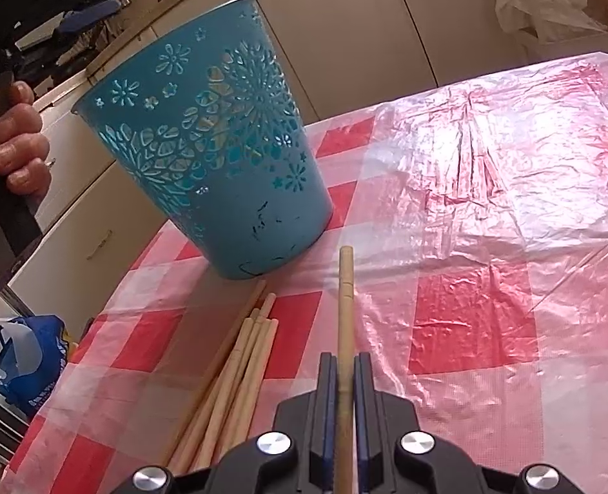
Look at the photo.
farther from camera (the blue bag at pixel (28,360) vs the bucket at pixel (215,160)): The blue bag
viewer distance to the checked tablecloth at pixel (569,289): 14 centimetres
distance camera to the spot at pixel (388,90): 103 centimetres
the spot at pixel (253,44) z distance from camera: 20 centimetres
